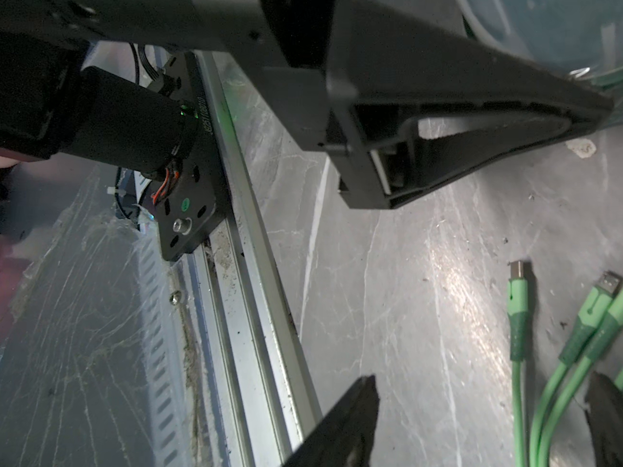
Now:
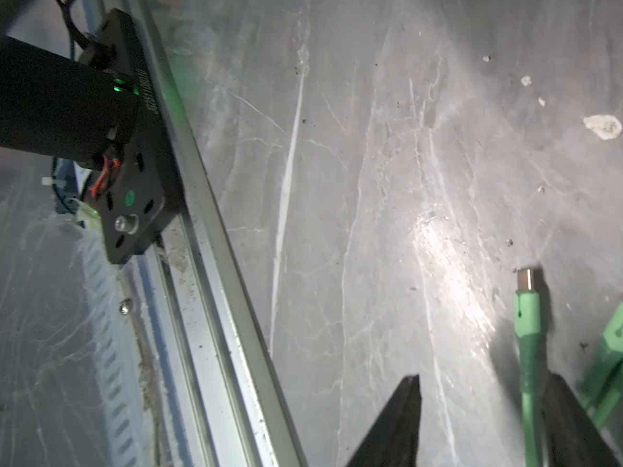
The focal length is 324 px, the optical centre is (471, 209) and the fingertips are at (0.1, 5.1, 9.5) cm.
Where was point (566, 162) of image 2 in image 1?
[552, 175]
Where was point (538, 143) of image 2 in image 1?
[530, 161]
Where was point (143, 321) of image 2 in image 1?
[189, 310]
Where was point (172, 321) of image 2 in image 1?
[214, 311]
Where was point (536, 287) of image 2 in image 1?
[525, 275]
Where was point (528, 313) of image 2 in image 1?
[518, 296]
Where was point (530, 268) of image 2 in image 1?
[521, 261]
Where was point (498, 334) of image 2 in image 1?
[494, 316]
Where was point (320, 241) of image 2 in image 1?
[347, 241]
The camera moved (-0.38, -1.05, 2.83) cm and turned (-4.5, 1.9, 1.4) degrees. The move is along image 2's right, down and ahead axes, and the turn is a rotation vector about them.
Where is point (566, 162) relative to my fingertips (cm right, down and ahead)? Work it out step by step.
Same point in image 1: (552, 175)
Lens distortion: small
With the camera's turn undone = (552, 175) rotated by (4.5, -1.9, -1.4) degrees = (540, 148)
Shift in x = 540 - 566 = -26 px
Pixels from centre = 540 - 471 = 69 px
Depth = (focal length * move right - pixels from centre * move ahead) / shift = (324 * (-0.38) - 69 * 2.83) / (-26) = (-123.12 - 195.27) / (-26) = -318.39 / (-26) = 12.2 cm
Right of the camera = (x - centre x) * depth / focal length = (566 - 471) * 12.2 / 324 = 3.6 cm
Down from the camera = (y - centre y) * depth / focal length = (162 - 209) * 12.2 / 324 = -1.8 cm
Offset = (right, down, depth) - fingertips = (3.6, -1.8, 12.2) - (0.1, 5.1, 9.5) = (3.5, -6.9, 2.7) cm
Between the fingers? no
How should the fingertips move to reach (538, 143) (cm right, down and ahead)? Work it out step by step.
Same point in image 1: (530, 161)
Lens distortion: small
With the camera's turn undone = (530, 161) rotated by (4.5, -1.9, -1.4) degrees = (518, 134)
Shift in x = 518 - 538 = -20 px
Pixels from centre = 518 - 471 = 47 px
Depth = (focal length * move right - pixels from centre * move ahead) / shift = (324 * (-0.38) - 47 * 2.83) / (-20) = (-123.12 - 133.01) / (-20) = -256.13 / (-20) = 12.8 cm
Right of the camera ~ 2.6 cm
Down from the camera ~ -2.4 cm
Offset = (right, down, depth) - fingertips = (2.6, -2.4, 12.8) - (0.1, 5.1, 9.5) = (2.5, -7.5, 3.3) cm
Between the fingers? no
